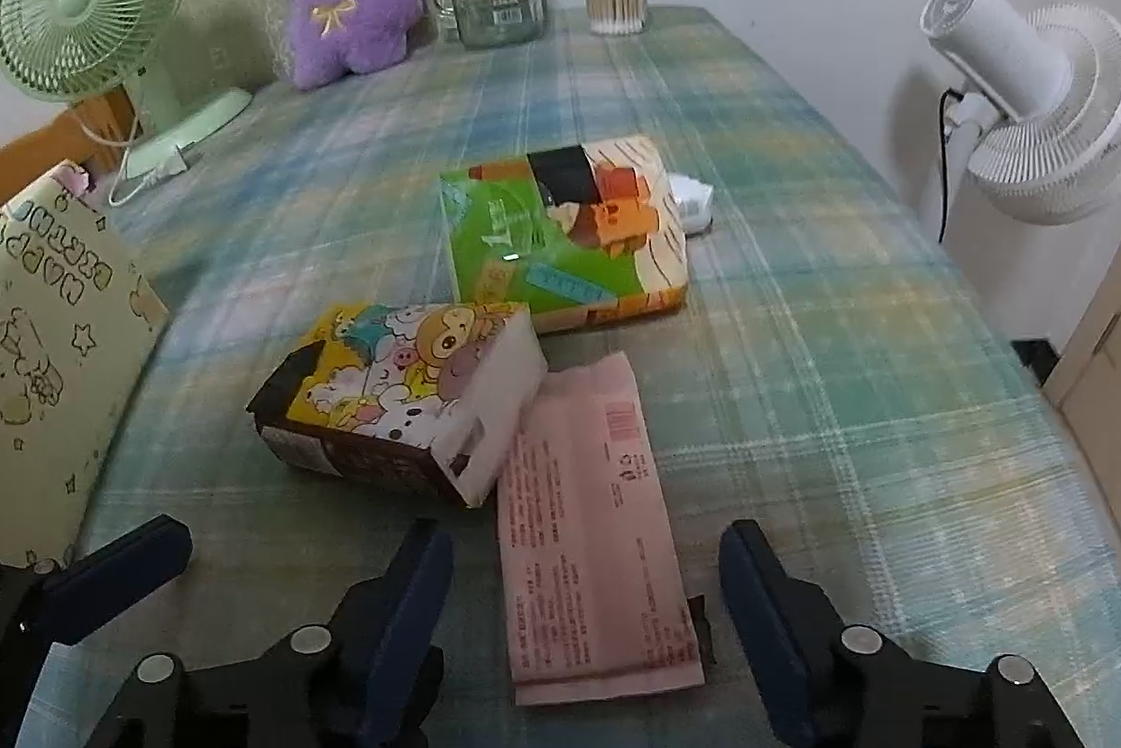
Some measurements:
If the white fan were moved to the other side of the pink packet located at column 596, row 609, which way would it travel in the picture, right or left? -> left
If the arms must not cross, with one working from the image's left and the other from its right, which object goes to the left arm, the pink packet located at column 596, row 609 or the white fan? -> the pink packet
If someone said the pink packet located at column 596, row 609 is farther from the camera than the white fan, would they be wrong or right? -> wrong
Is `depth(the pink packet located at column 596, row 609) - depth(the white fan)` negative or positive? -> negative
